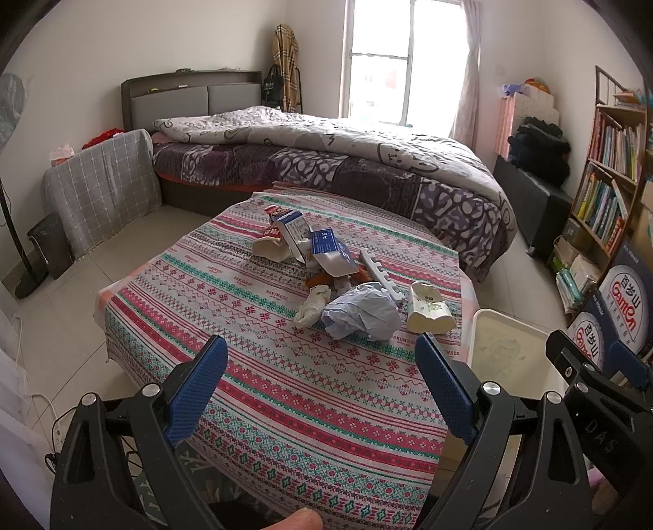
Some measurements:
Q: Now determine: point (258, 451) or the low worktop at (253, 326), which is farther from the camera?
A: I think the low worktop at (253, 326).
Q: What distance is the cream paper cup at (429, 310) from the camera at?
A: Estimated at 0.356 metres.
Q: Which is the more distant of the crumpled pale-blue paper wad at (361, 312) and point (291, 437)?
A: The crumpled pale-blue paper wad at (361, 312), by depth.
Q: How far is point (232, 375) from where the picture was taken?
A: Maybe 0.287 metres.
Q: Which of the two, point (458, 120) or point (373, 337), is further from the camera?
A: I'd go with point (458, 120).
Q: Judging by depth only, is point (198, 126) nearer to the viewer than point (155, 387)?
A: no
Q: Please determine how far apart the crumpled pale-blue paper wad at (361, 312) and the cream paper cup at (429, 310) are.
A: Roughly 0.120 metres in a straight line.
